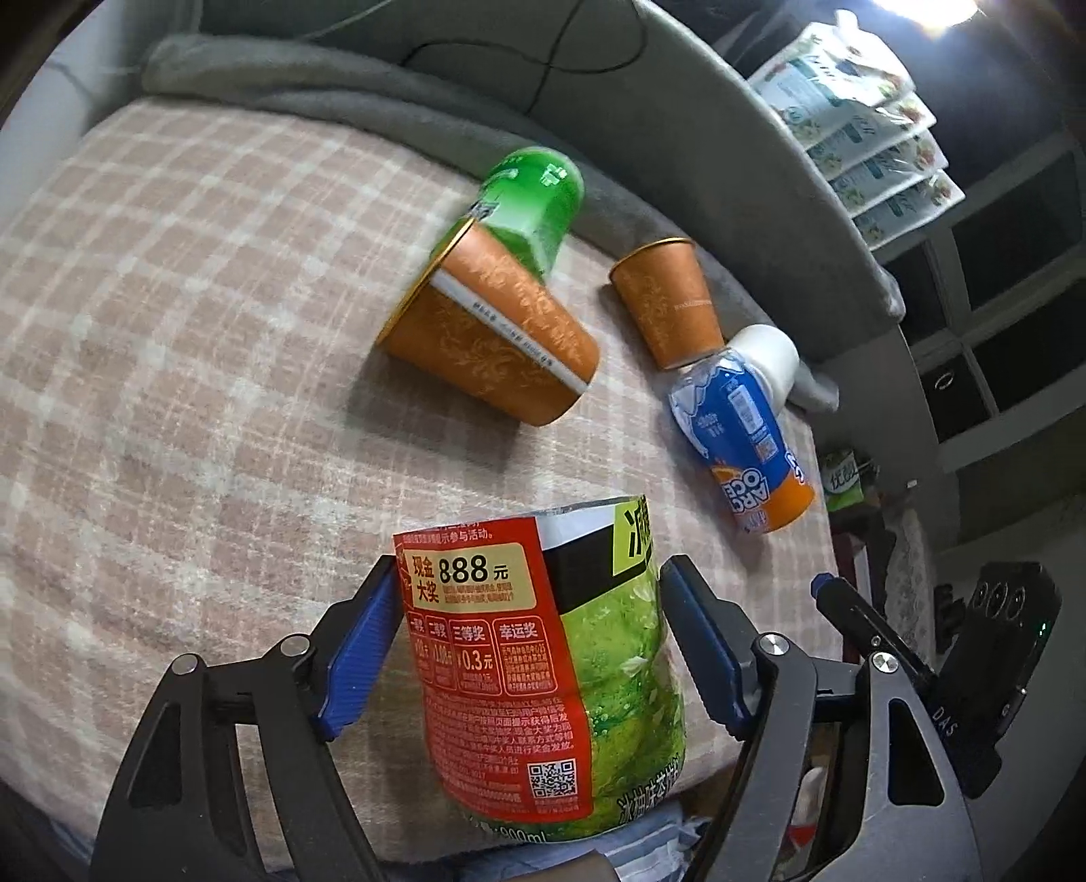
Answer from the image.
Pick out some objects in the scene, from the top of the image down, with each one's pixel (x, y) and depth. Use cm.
- green plastic bottle: [529, 201]; 18.8 cm
- brown paper cup: [662, 283]; 25.7 cm
- brown paper cup: [476, 319]; 14.6 cm
- blue and orange bottle: [727, 404]; 23.8 cm

